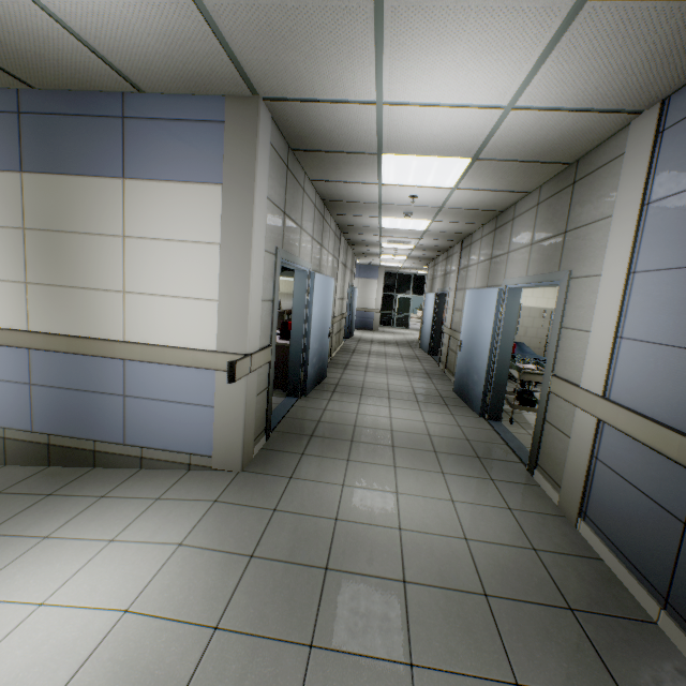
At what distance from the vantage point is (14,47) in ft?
8.04

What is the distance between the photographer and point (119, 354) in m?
3.22

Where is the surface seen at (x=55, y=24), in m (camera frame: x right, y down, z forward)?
(-1.83, -2.02, 2.18)

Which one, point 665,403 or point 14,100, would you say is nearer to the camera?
point 665,403

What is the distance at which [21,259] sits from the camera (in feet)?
10.7

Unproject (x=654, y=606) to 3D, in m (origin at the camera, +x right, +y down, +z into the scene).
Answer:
(1.87, 1.58, 2.06)

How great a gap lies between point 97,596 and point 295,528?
1.21 m

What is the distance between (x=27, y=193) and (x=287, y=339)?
11.9ft

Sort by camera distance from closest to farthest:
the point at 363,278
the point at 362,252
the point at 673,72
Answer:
the point at 673,72 → the point at 362,252 → the point at 363,278

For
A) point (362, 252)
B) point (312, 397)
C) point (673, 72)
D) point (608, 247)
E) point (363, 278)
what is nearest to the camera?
point (673, 72)

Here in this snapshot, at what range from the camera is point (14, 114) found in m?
3.08

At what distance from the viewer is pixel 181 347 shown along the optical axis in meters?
3.14

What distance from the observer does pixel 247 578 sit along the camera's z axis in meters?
2.09

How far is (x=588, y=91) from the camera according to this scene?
2.37 meters

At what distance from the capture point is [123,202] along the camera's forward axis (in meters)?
3.08

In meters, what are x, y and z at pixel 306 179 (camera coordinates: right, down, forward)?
(-0.50, -2.22, 4.65)

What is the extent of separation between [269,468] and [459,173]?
3.93 m

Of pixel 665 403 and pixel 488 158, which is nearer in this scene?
pixel 665 403

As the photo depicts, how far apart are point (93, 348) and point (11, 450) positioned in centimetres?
152

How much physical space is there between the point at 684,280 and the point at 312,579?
2.94 meters

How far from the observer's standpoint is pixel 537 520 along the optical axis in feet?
9.61

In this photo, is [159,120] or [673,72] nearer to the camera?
[673,72]

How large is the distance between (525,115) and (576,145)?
2.61 ft
